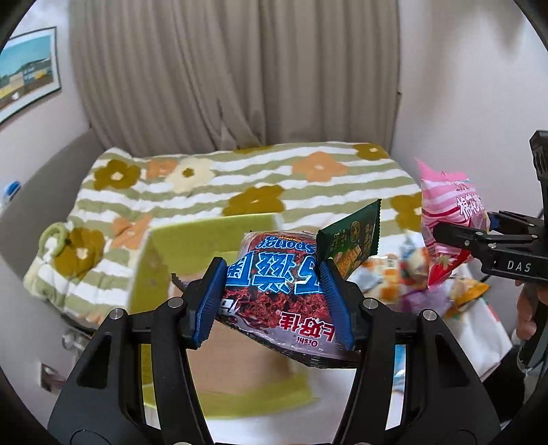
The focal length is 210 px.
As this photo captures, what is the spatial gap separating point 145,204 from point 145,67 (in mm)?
922

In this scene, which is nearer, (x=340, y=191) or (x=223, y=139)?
(x=340, y=191)

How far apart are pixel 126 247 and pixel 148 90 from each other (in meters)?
1.04

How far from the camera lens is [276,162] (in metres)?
1.25

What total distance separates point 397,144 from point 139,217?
5.802 ft

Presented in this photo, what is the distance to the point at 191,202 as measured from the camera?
1.03 m

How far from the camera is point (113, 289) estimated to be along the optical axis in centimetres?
61.4

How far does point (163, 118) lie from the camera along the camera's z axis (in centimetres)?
124.2

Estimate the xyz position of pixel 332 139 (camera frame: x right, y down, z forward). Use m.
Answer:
(0.433, -0.521, 1.450)

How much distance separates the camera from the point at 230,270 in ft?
0.37

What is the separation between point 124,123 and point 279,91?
114.8 centimetres

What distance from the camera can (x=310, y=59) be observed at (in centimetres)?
104.8

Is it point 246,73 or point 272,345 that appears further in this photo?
point 246,73

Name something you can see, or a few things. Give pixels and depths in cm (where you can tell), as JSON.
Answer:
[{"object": "cracker packet", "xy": [352, 240]}, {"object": "chocolate sponge bag", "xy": [281, 291], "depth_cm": 9.7}, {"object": "curtain", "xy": [233, 75], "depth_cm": 109.2}, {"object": "table", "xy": [486, 329]}, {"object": "open box", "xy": [219, 233], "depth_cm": 42.6}, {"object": "bed", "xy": [239, 185], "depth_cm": 111.2}]

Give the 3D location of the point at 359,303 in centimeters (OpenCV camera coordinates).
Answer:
(3.5, 3.7, 7.4)

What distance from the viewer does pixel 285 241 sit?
129mm

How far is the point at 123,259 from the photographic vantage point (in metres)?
0.73

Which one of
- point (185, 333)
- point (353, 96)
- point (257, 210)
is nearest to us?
point (185, 333)
